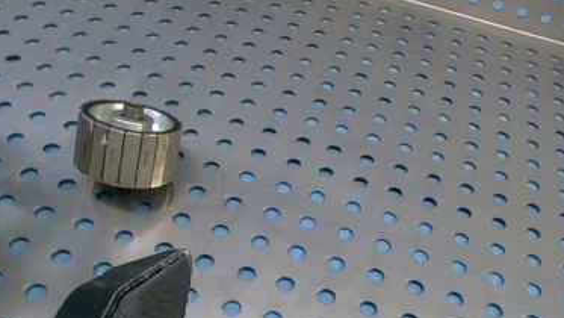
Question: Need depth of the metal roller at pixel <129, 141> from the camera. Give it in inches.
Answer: roughly 8.4in

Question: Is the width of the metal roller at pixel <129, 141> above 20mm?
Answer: yes

